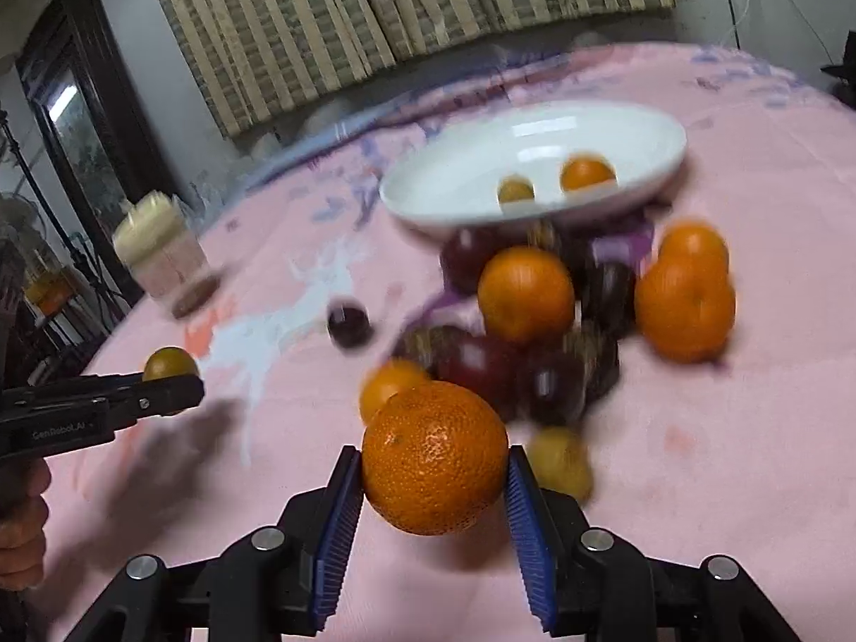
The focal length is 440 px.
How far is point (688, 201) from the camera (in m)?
0.246
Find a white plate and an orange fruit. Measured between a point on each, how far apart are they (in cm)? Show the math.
White plate: pixel (441, 187), depth ≈ 37.8 cm
Orange fruit: pixel (433, 448), depth ≈ 10.5 cm
Gap across the image ≈ 17.1 cm
Depth gap = 37.8 - 10.5 = 27.3 cm
Total distance = sqrt(gap across the image^2 + depth gap^2) = sqrt(17.1^2 + 27.3^2) = 32.2 cm
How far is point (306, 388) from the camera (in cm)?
24.2
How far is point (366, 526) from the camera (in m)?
0.163
